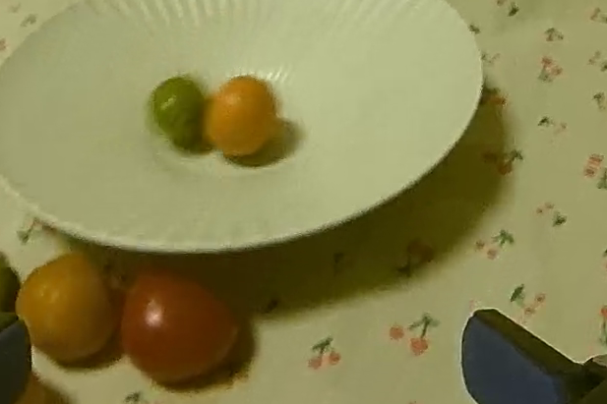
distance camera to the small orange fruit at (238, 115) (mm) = 300
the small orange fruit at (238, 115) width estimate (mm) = 34
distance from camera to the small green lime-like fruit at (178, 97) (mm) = 311
